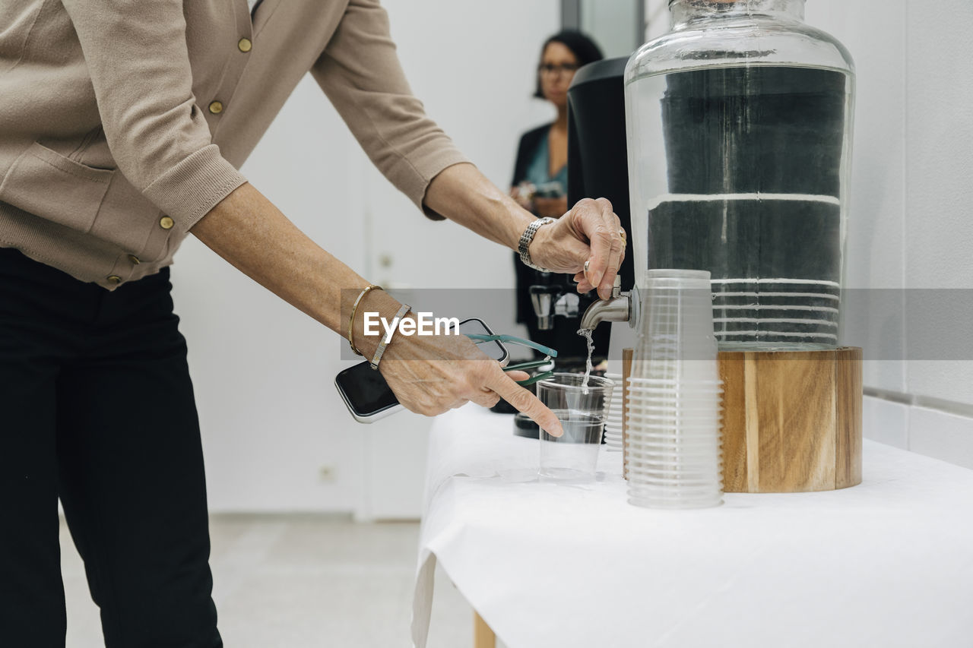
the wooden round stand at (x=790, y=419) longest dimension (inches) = 7.7
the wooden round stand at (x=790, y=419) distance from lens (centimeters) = 96.9
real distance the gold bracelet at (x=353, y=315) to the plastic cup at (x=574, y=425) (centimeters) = 20.9
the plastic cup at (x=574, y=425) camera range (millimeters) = 1022
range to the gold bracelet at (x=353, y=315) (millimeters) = 989
